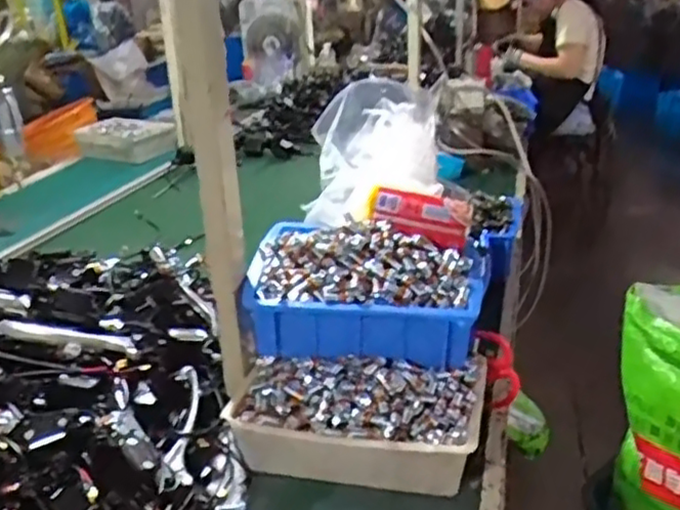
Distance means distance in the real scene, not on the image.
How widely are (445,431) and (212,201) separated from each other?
0.314m

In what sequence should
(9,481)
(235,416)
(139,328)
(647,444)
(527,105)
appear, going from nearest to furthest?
(9,481) < (235,416) < (139,328) < (647,444) < (527,105)

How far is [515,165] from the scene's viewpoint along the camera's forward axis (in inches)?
72.28

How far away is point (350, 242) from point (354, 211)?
0.170 metres

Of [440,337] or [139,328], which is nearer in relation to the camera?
[440,337]

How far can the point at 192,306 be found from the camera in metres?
0.855

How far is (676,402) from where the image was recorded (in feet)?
2.981

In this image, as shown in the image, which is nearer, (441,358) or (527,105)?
(441,358)

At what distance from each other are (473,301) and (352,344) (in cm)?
13.3

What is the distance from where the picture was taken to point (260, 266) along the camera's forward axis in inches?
30.53

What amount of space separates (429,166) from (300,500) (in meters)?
0.419

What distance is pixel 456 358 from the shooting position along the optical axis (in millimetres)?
727

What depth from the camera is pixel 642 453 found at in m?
0.948

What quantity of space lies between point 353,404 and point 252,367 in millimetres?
152

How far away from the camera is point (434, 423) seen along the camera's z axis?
657 millimetres

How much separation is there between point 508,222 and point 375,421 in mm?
605

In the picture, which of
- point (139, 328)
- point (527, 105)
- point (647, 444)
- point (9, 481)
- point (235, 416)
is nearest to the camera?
point (9, 481)

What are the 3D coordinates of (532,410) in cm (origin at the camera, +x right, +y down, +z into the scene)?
(48.8, 39.5, 176.6)

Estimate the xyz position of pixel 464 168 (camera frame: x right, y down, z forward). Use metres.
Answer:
(0.315, -0.219, 1.755)

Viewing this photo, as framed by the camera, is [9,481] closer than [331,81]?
Yes

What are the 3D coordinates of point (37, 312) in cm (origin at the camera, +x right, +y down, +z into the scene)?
(-34.2, 6.5, 78.5)

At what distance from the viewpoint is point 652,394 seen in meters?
0.943

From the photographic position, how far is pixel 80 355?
72.7cm
